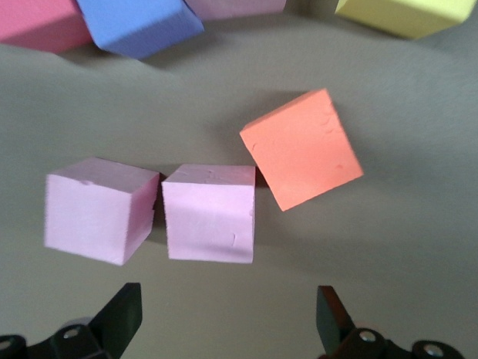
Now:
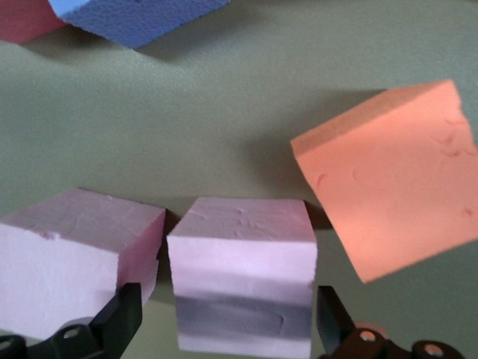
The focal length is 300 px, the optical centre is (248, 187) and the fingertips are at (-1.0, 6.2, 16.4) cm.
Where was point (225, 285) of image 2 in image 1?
[198, 214]
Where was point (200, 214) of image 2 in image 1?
[184, 172]
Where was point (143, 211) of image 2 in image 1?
[144, 172]
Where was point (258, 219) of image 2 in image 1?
[221, 175]
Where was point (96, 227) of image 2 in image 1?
[114, 180]
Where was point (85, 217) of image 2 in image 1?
[106, 174]
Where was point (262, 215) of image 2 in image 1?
[224, 173]
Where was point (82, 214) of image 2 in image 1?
[103, 172]
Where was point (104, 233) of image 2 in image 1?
[120, 183]
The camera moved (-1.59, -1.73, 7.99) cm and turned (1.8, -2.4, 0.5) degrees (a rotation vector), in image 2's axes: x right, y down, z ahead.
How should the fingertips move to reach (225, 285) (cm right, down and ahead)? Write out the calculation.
Same point in image 1: (198, 214)
Lens distortion: small
Corrected for the turn = (198, 214) rotated by (-1.8, 2.4, -0.5) degrees = (211, 224)
Parallax in y = 224 - 285 = -61 px
Pixels from centre = 224 - 187 = 37 px
Depth = (focal length * move down - pixels from centre * move ahead) / parallax = (300 * (-1.73) - 37 * 7.99) / (-61) = (-519 - 295.63) / (-61) = -814.63 / (-61) = 13.4 cm
Right of the camera = (x - centre x) * depth / focal length = (225 - 248) * 13.4 / 300 = -1.0 cm
Down from the camera = (y - centre y) * depth / focal length = (285 - 187) * 13.4 / 300 = 4.4 cm
From the fingertips = (right, down, depth) - fingertips = (-1.0, 4.4, 13.4) - (-1.0, 6.2, 16.4) = (0.0, -1.8, -3.0) cm
Would the fingertips close on that exact spot? no
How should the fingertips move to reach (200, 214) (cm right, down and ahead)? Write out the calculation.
Same point in image 1: (184, 172)
Lens distortion: small
Corrected for the turn = (184, 172) rotated by (-1.8, 2.4, -0.5) degrees = (197, 182)
Parallax in y = 182 - 214 = -32 px
Pixels from centre = 182 - 187 = -5 px
Depth = (focal length * move down - pixels from centre * move ahead) / parallax = (300 * (-1.73) - (-5) * 7.99) / (-32) = (-519 - (-39.95)) / (-32) = -479.05 / (-32) = 15.0 cm
Right of the camera = (x - centre x) * depth / focal length = (200 - 248) * 15.0 / 300 = -2.4 cm
Down from the camera = (y - centre y) * depth / focal length = (214 - 187) * 15.0 / 300 = 1.4 cm
From the fingertips = (right, down, depth) - fingertips = (-2.4, 1.4, 15.0) - (-1.0, 6.2, 16.4) = (-1.4, -4.8, -1.4) cm
Would the fingertips close on that exact spot? no
